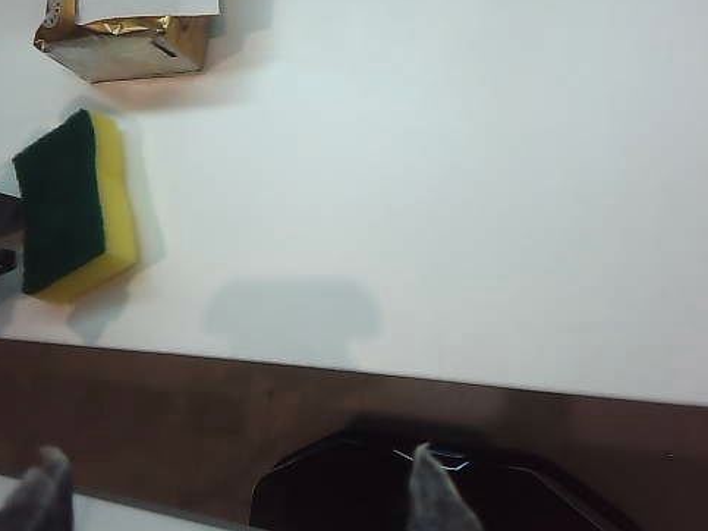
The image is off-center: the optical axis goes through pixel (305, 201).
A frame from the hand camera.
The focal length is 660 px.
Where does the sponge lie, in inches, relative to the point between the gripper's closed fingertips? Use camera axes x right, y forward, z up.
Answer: (-4.9, 11.9, 0.5)
